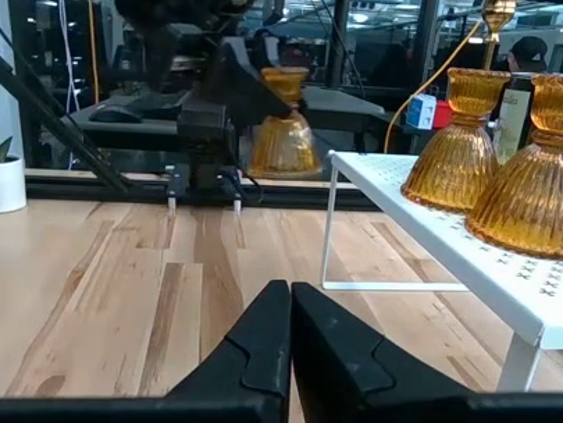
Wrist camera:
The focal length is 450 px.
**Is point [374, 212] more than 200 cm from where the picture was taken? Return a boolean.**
false

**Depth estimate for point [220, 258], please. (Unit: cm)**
The depth is 56.4 cm.

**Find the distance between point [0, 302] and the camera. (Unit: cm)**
42.1 cm, roughly.

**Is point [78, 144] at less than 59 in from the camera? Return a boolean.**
true

